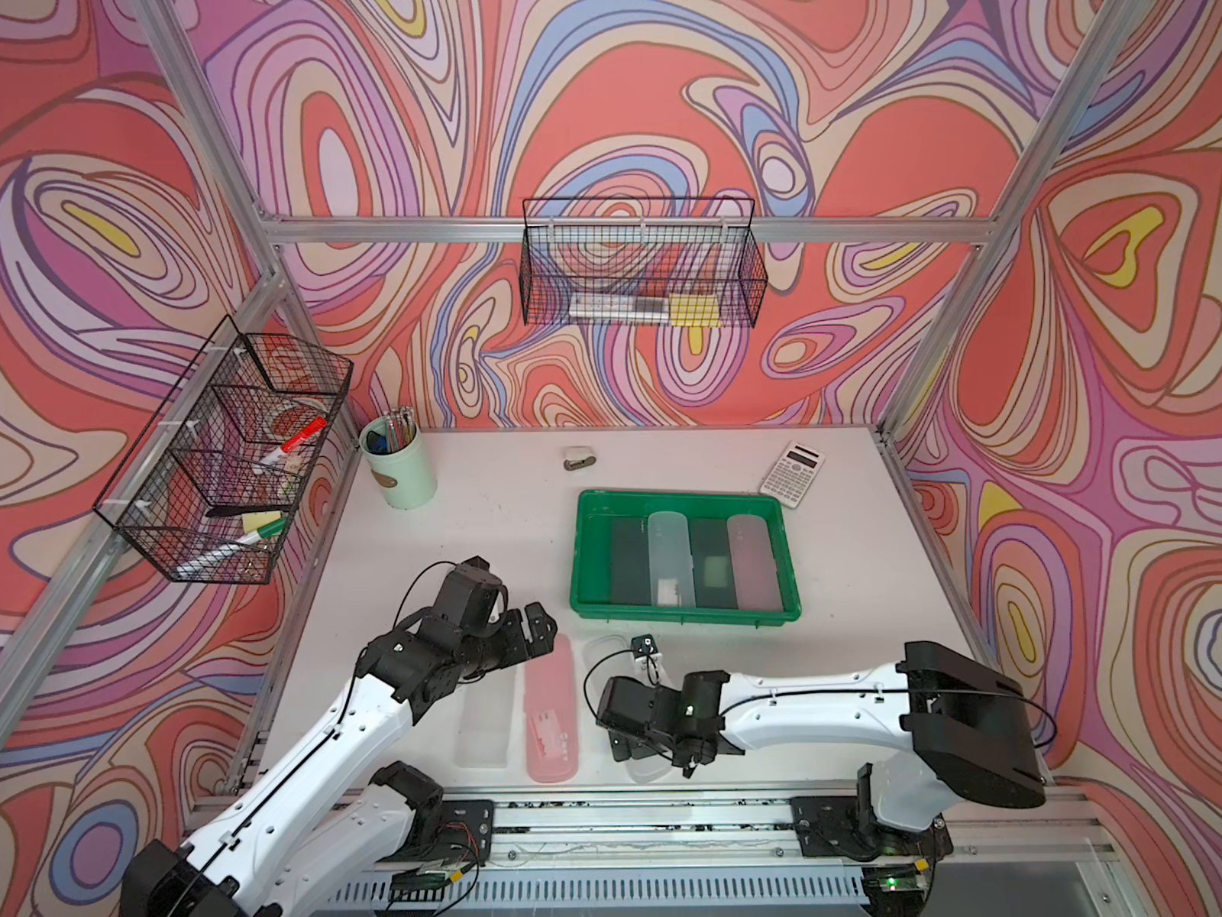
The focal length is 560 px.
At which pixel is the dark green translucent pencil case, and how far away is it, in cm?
(709, 536), 102.6 cm
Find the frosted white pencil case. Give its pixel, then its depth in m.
(670, 557), 1.015 m
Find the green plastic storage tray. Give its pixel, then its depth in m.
(659, 556), 1.022 m
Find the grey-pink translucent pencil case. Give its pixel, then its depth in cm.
(759, 588), 96.6 cm
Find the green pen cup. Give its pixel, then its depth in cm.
(393, 445), 102.6 cm
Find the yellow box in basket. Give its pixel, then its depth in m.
(706, 306), 0.931 m
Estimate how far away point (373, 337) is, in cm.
108.6
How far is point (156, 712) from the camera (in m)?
0.716
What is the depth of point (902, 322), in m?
1.079
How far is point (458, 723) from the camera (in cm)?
83.8
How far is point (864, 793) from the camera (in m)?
0.665
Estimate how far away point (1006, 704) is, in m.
0.470
